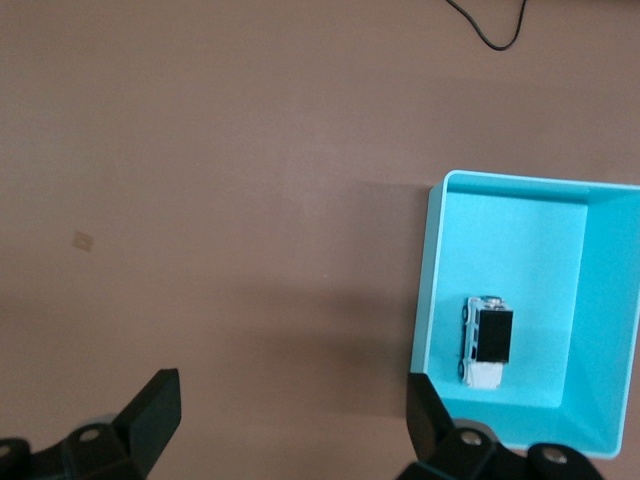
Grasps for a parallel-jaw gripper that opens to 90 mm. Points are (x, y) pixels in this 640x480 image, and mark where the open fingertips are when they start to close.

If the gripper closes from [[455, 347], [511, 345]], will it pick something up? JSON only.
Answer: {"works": true}

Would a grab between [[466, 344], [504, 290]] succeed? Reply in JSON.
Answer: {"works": false, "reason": "finger_hits_object"}

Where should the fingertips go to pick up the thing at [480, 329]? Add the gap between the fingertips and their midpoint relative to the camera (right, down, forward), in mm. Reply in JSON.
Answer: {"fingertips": [[452, 340], [514, 343]], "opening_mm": 85, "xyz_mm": [220, 137, 525]}

